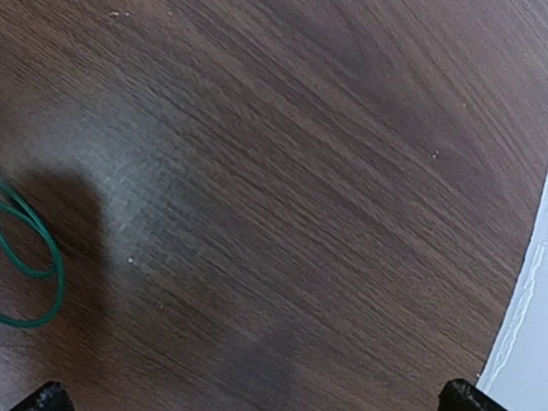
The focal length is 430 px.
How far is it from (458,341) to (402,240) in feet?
0.254

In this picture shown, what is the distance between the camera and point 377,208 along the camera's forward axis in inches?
7.71

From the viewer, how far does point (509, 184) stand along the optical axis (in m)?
0.249

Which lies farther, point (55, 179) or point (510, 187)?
point (510, 187)

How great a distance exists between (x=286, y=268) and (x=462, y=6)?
0.201m

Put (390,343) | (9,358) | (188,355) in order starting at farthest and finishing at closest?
(390,343) → (188,355) → (9,358)

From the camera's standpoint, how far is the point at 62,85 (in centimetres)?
13.5

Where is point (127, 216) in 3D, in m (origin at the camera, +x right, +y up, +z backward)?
(-0.051, -0.004, -0.145)

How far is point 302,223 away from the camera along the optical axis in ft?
0.582

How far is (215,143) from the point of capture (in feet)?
0.528

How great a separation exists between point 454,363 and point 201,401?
0.148 m

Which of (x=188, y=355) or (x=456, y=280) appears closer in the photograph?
(x=188, y=355)

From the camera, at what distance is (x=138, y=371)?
145mm

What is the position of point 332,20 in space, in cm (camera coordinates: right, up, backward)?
(2.9, 8.6, -18.9)

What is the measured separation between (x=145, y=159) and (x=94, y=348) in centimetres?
7.1

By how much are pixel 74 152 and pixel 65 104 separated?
0.69 inches

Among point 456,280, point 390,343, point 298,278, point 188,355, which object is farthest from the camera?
point 456,280

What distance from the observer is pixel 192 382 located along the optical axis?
154 mm

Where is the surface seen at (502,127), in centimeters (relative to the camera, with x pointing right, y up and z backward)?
(14.8, 4.8, -24.8)

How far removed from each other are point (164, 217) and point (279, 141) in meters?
0.056

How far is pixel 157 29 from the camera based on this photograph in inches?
5.95

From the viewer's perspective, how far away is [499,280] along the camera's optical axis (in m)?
0.242

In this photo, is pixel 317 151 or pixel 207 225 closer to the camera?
pixel 207 225
